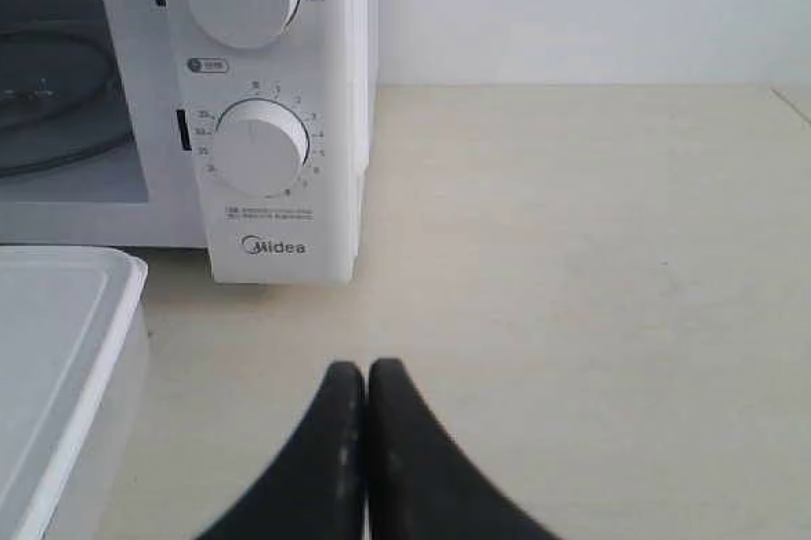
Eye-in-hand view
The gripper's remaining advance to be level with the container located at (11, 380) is 14.4 cm.
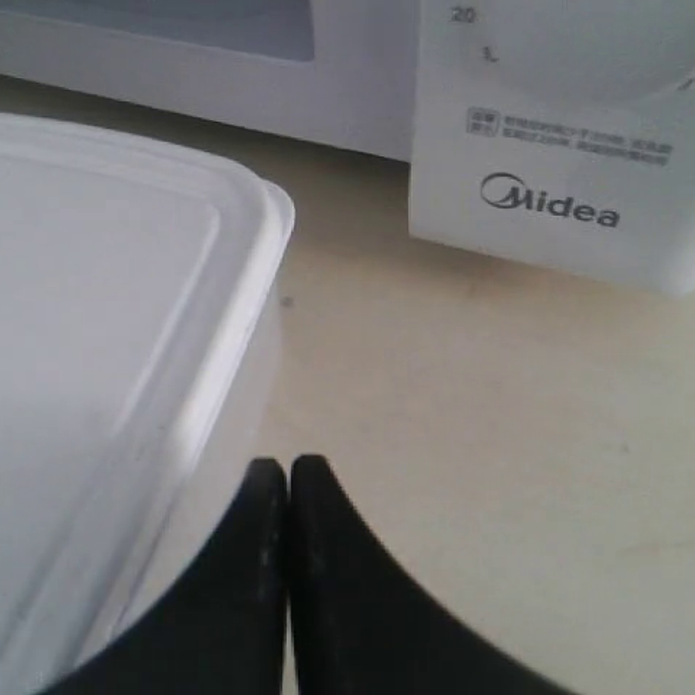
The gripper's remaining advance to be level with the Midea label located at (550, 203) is 9.2 cm.
